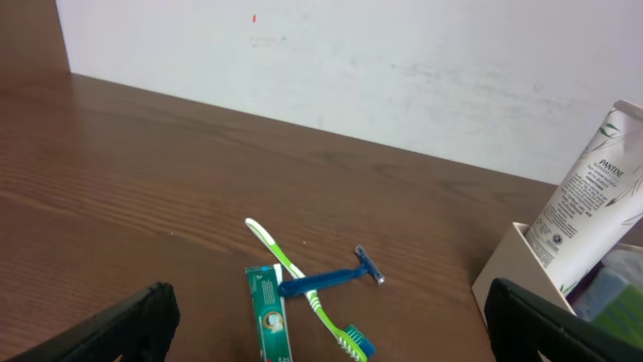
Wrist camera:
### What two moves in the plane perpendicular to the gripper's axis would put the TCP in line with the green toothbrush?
2.0 centimeters to the right, then 15.4 centimeters down.

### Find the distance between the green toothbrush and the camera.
~26.0 centimeters.

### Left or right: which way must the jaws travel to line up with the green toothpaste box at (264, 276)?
Left.

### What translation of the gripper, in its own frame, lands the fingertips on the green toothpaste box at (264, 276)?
5.3 centimeters to the left, then 13.3 centimeters down, then 15.5 centimeters forward.

